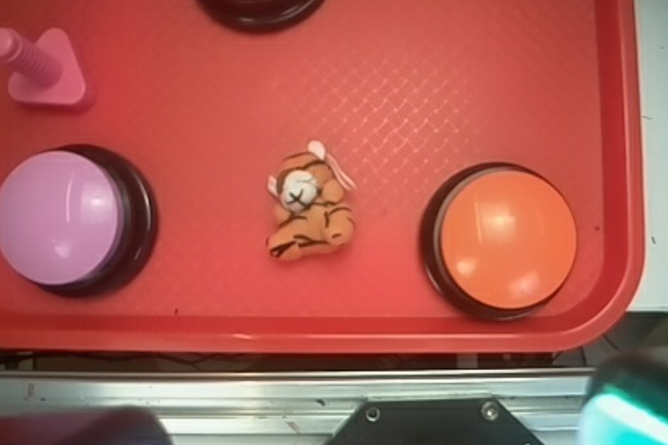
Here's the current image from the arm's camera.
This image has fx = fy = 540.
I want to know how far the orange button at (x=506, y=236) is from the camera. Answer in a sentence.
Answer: From where the picture was taken, the orange button at (x=506, y=236) is about 27.7 cm away.
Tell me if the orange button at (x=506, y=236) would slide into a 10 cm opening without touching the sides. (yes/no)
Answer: yes
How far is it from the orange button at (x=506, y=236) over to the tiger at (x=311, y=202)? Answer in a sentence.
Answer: The tiger at (x=311, y=202) lies at a distance from the orange button at (x=506, y=236) of about 10.2 cm.
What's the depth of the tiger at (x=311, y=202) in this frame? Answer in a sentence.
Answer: Looking through the camera, the tiger at (x=311, y=202) is about 28.3 cm away.
